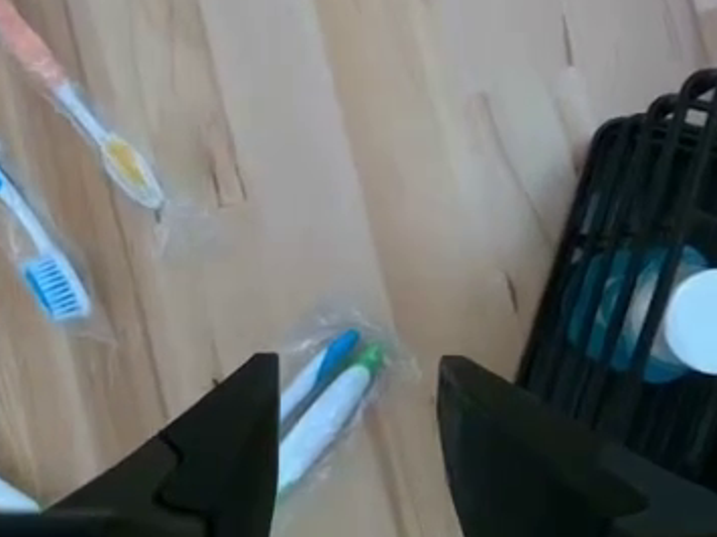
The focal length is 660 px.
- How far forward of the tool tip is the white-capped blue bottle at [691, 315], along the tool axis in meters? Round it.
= 0.03
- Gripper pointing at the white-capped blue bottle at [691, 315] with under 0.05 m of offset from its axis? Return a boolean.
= False
